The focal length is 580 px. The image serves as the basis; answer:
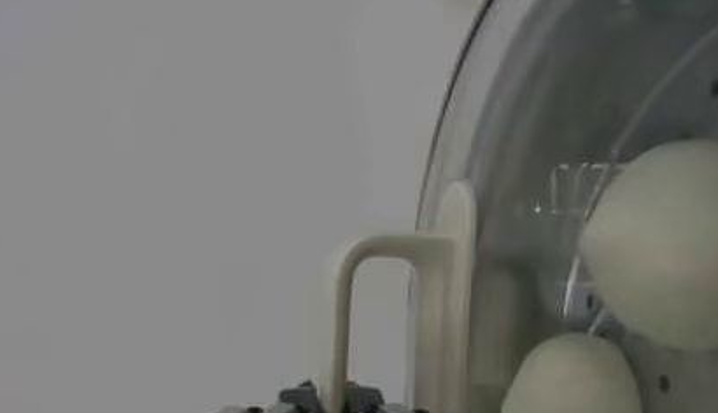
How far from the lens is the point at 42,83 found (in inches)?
19.89

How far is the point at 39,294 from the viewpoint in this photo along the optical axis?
47.2 cm

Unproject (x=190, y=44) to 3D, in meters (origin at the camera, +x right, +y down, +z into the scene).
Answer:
(-0.157, -0.149, 0.532)

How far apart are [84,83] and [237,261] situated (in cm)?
21.4

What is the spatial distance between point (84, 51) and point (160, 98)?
82 mm

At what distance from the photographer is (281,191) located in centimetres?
51.9

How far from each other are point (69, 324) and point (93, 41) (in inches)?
10.16

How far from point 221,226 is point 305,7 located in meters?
0.22

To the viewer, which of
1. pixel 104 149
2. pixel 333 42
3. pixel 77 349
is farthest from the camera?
pixel 333 42

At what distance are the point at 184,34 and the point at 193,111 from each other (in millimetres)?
74

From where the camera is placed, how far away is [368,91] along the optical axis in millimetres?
548

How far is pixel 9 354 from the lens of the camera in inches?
18.08

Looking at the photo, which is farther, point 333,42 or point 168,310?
point 333,42

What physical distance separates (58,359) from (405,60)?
16.25 inches

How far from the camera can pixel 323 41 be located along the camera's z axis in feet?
1.81

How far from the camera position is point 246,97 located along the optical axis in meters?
0.53

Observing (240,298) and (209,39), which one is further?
(209,39)

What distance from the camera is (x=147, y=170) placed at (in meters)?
0.51

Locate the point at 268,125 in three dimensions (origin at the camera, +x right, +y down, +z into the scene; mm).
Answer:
(-83, -74, 529)

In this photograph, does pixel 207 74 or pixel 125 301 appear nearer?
pixel 125 301

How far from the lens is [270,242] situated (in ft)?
1.67

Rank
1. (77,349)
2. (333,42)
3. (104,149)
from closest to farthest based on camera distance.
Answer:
(77,349) < (104,149) < (333,42)

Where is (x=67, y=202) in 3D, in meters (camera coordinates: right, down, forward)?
(-0.259, -0.004, 0.490)
